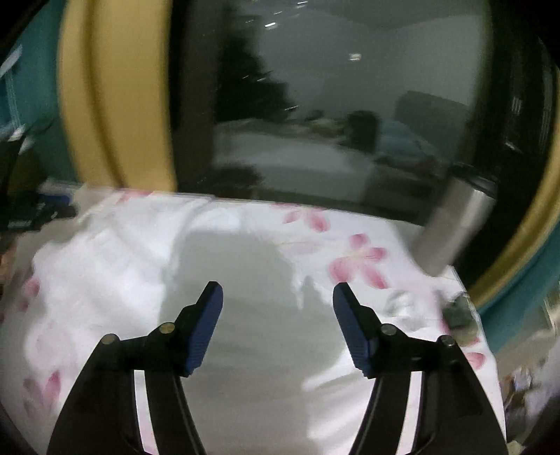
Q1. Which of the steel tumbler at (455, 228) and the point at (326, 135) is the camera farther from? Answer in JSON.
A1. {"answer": "point at (326, 135)"}

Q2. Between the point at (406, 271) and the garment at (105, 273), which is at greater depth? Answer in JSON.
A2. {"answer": "point at (406, 271)"}

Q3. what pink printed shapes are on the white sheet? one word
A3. Flowers

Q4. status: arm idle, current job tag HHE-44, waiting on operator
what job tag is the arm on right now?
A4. The current job tag is HHE-44.

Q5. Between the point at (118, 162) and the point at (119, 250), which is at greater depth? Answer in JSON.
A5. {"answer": "point at (118, 162)"}

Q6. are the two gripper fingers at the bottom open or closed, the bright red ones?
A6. The fingers are black, not red, and they're open.

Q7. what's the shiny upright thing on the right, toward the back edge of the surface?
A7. a silver metal tumbler

